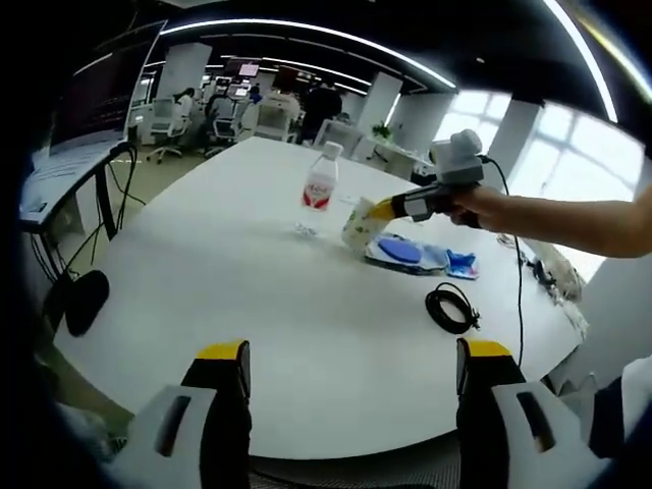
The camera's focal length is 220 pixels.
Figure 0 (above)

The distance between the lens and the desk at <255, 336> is 21 centimetres.
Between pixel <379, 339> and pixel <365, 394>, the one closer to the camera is pixel <365, 394>.
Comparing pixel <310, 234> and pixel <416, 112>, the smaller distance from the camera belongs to pixel <310, 234>.
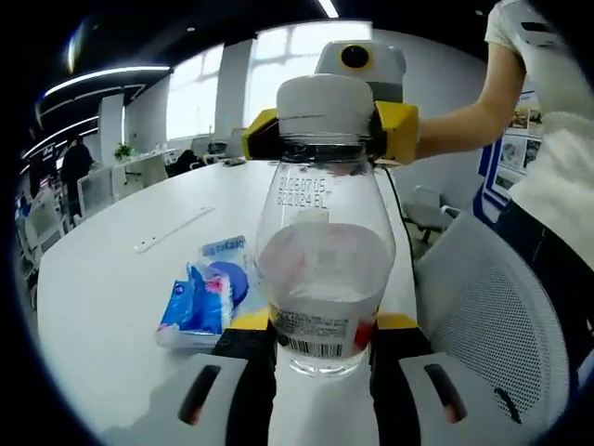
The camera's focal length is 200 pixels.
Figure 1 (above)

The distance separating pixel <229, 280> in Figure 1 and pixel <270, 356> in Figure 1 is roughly 23 centimetres.
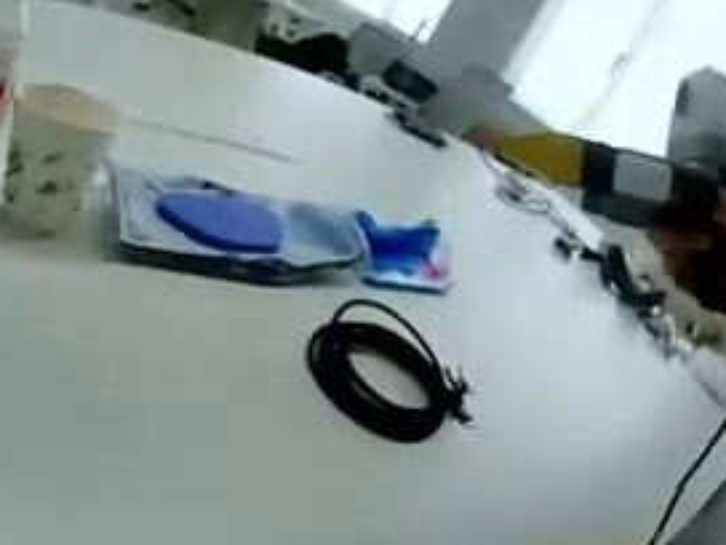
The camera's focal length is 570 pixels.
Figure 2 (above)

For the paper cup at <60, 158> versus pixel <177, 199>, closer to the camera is the paper cup at <60, 158>.
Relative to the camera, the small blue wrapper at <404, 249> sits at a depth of 57 centimetres.
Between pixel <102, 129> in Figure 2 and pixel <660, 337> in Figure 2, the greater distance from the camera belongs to pixel <660, 337> in Figure 2.
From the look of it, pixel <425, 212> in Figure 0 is 28 centimetres from the camera.
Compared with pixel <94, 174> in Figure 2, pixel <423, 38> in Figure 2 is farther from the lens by 301 centimetres.
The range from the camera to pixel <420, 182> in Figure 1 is 179 centimetres.
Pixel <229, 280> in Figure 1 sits 28 centimetres from the camera.
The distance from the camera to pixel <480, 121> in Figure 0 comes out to 275 centimetres.
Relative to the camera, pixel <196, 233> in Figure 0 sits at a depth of 30 centimetres.
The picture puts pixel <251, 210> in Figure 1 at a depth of 56 centimetres.
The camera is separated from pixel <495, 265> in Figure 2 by 77 centimetres.
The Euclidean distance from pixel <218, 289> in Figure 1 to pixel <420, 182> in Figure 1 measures 205 centimetres.
